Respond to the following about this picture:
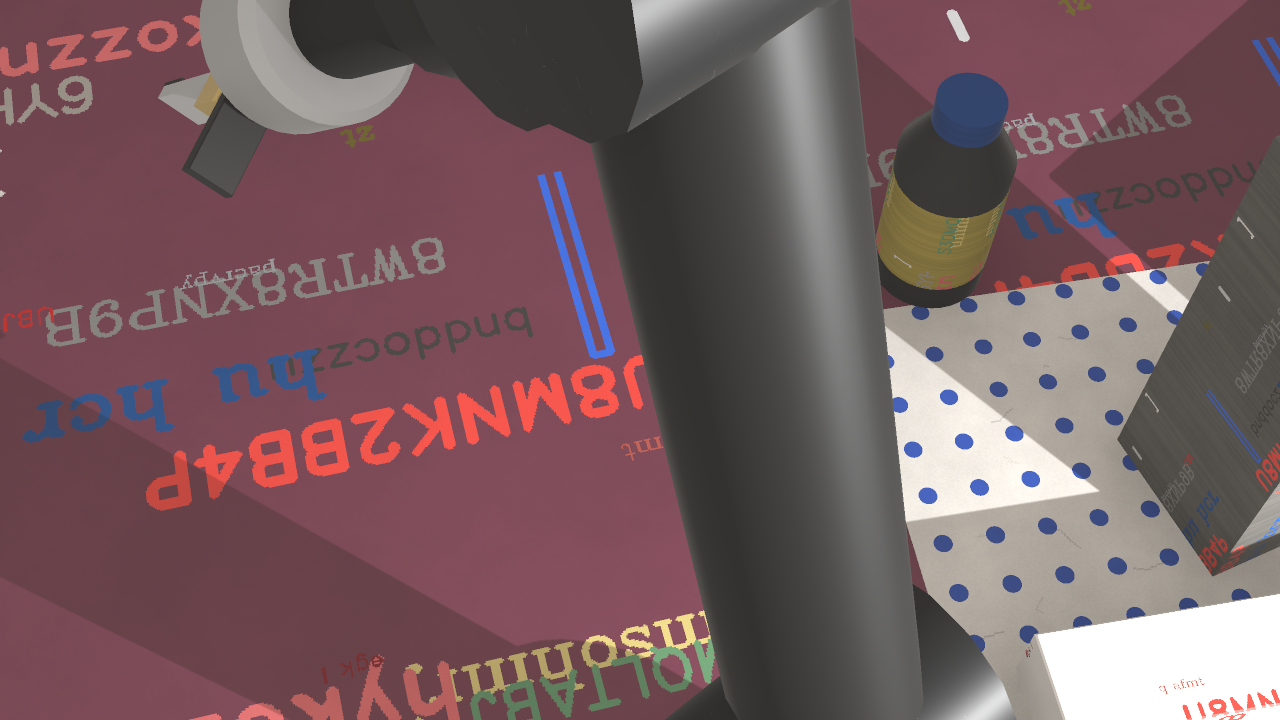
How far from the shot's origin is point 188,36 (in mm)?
865

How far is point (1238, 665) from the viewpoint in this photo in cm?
65.3

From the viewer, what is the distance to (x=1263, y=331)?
2.030 feet

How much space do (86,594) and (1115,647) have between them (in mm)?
415

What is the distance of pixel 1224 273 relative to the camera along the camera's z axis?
629 mm

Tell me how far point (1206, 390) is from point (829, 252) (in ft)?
1.20

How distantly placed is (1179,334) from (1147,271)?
13.3 cm

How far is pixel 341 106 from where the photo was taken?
58.6 cm

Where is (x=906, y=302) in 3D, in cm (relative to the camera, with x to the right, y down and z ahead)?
(12.4, -2.7, 78.5)

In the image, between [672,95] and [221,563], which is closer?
[672,95]

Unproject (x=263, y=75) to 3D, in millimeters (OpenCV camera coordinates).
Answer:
(-127, -96, 570)

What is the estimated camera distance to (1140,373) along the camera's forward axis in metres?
0.77

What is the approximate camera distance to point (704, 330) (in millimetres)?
362

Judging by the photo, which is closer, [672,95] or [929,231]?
[672,95]

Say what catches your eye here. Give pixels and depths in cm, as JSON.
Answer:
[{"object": "bottle", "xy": [946, 194], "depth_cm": 71.6}]

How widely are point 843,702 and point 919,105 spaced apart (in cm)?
46.3

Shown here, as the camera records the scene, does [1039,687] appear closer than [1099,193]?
Yes

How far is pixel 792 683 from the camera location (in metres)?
0.45
